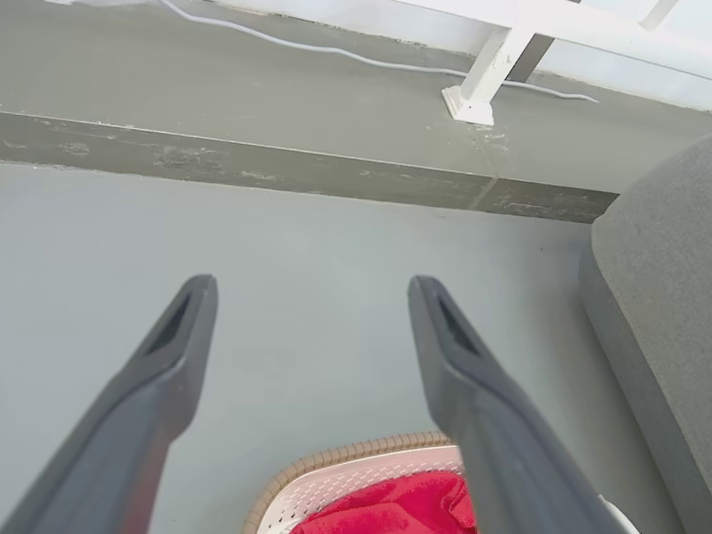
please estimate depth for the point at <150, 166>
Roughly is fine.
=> Roughly 570 mm.
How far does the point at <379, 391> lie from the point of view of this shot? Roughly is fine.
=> Its depth is about 530 mm.
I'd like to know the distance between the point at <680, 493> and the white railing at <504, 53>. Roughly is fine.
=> About 563 mm.
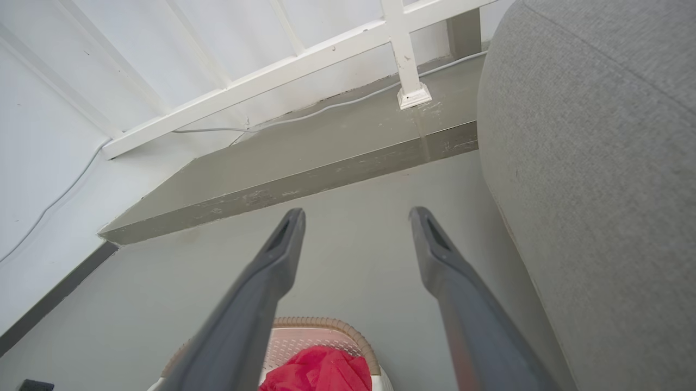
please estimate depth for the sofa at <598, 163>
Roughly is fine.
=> Roughly 136 mm.
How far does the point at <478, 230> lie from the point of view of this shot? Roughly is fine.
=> Its depth is about 423 mm.
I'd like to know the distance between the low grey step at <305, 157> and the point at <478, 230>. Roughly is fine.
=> About 397 mm.
